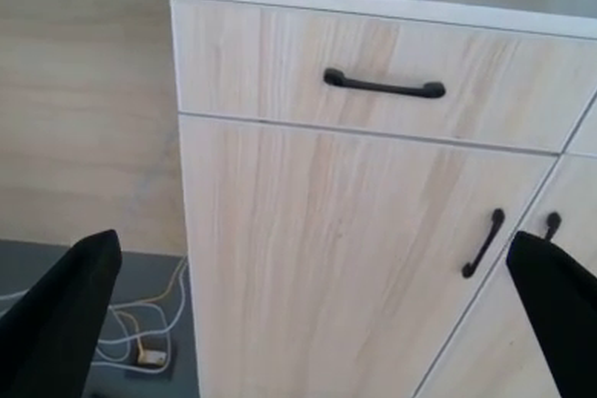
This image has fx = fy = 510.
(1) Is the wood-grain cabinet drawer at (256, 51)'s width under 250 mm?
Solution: Yes
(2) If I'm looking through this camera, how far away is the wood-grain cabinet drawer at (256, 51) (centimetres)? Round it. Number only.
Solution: 52
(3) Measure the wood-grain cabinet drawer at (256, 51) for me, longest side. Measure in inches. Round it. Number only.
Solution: 17
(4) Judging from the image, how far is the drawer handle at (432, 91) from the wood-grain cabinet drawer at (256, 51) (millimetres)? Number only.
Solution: 187
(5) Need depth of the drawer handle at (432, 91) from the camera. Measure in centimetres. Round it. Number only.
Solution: 53
